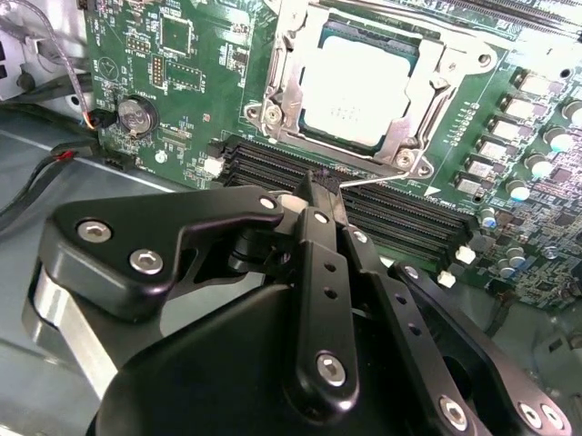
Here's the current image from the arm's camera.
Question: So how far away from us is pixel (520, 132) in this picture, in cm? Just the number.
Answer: 15.9

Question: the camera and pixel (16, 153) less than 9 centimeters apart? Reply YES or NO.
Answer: NO

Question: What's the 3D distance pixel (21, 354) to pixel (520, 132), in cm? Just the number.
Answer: 22.6

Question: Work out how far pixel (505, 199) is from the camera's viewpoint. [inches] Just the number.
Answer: 7.2

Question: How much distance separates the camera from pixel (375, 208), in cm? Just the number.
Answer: 20.3

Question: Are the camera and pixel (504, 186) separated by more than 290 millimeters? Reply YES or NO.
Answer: NO

